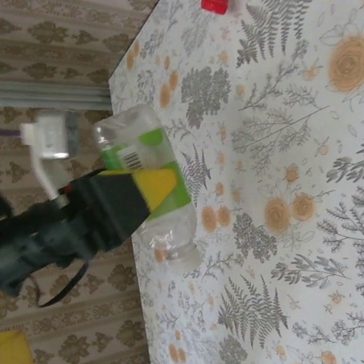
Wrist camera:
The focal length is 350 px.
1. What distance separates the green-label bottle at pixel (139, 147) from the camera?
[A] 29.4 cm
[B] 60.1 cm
[A] 29.4 cm
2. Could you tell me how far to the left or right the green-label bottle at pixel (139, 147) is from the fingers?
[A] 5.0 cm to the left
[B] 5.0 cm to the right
[A] 5.0 cm to the left
